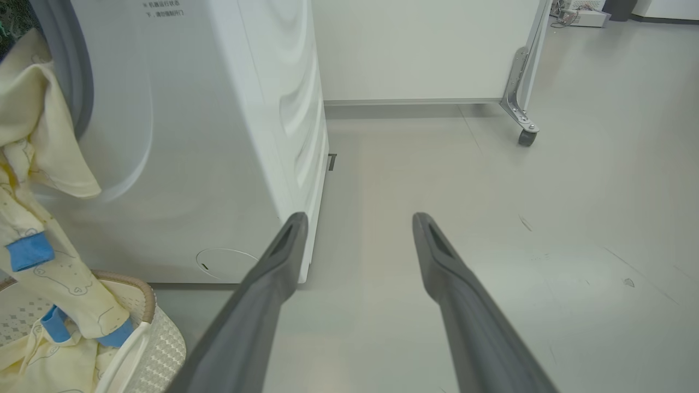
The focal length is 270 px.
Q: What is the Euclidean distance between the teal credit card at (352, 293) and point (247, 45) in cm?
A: teal credit card not visible
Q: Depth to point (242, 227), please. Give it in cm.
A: 30.2
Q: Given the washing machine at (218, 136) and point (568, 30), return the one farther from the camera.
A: point (568, 30)
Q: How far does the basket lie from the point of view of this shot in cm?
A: 28.4
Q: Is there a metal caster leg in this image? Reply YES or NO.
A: YES
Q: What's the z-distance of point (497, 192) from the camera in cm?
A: 55.2
